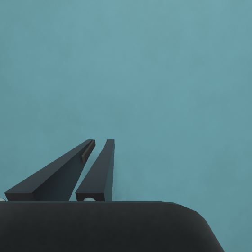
Q1. depth of the point at x=113, y=126
A1. About 5.9in

Q2. depth of the point at x=149, y=142
A2. About 6.1in

Q3. depth of the point at x=153, y=166
A3. About 6.5in

